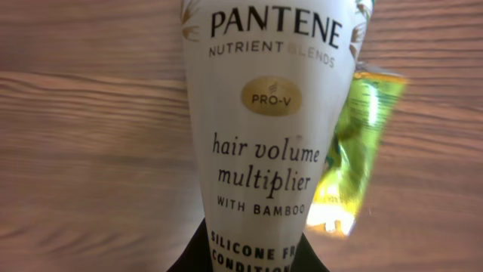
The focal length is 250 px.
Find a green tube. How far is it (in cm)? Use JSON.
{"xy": [378, 85], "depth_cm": 15.7}
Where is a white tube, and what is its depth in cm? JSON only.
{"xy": [272, 49], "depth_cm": 5.4}
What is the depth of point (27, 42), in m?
0.207
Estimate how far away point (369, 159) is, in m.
0.173
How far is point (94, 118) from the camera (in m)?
0.227
